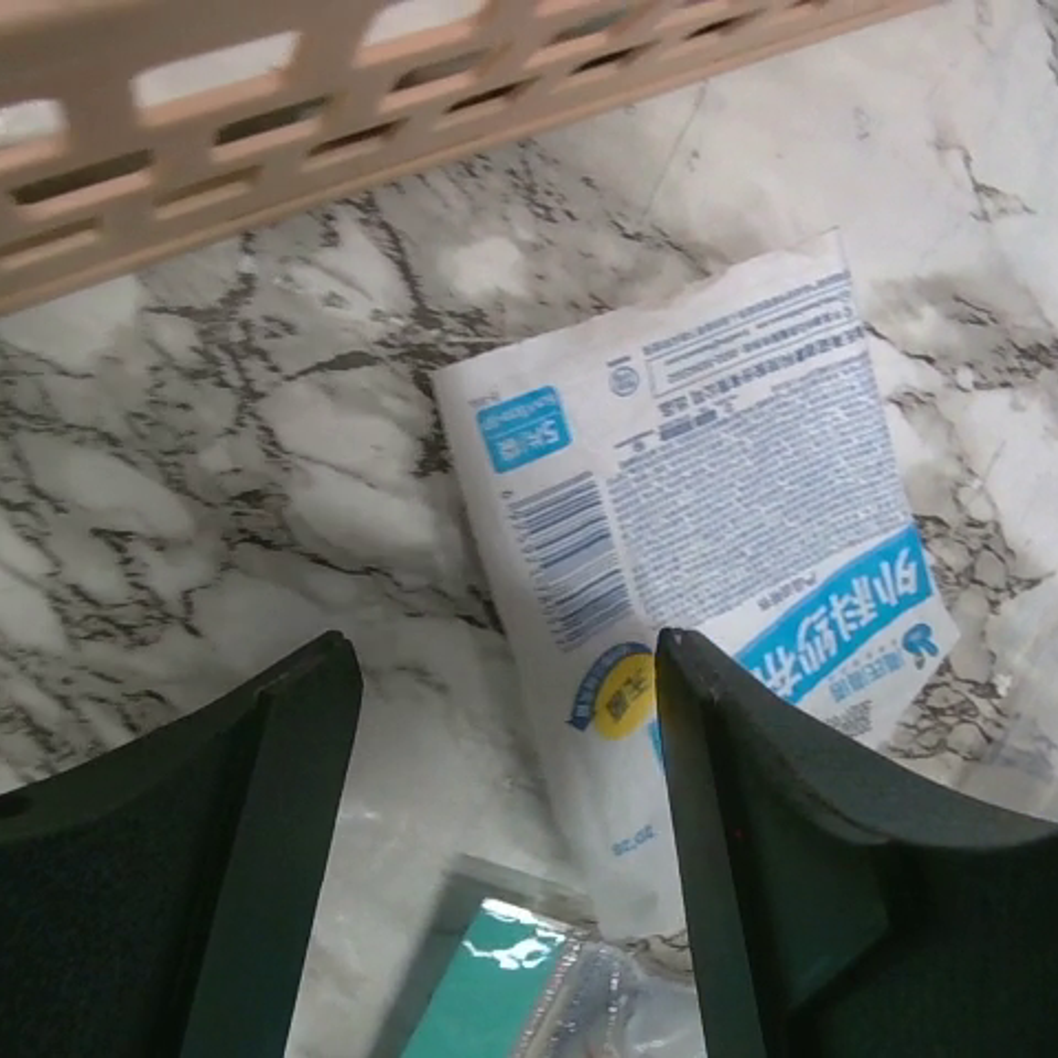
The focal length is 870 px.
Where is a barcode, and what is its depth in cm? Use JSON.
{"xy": [560, 523], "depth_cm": 16.2}
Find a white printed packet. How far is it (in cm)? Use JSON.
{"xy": [677, 463], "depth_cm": 16.9}
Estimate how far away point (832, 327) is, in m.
0.18
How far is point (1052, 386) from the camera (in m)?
0.21
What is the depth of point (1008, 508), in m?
0.21
